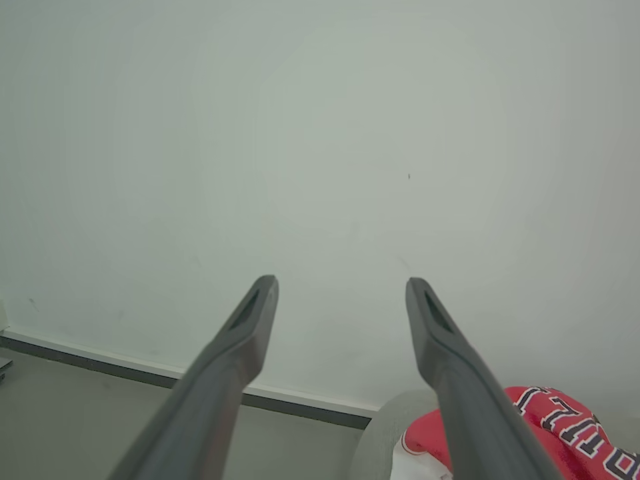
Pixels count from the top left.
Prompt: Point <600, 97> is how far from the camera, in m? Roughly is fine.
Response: ~0.47 m

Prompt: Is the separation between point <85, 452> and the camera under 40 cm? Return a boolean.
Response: False

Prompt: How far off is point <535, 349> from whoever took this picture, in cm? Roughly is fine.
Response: ~60 cm

